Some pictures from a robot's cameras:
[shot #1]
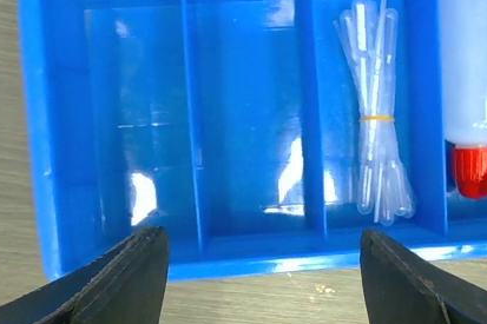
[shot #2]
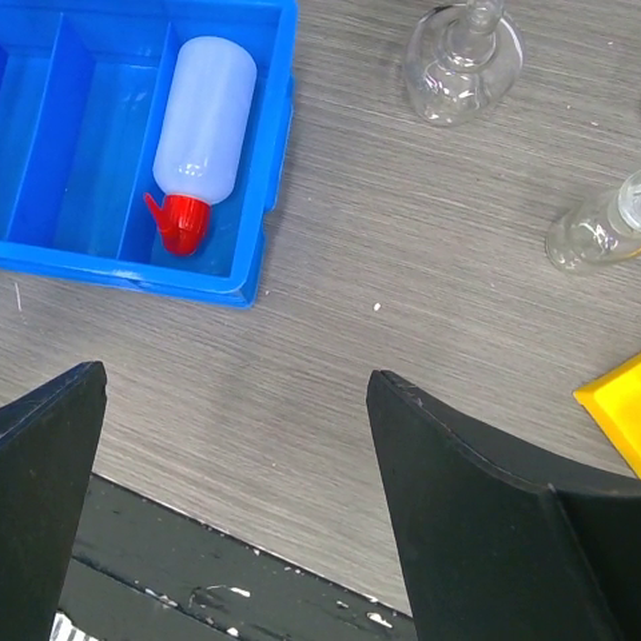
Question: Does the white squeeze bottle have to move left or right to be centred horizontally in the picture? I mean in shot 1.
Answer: Left

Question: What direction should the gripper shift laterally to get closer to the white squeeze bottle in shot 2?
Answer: Left

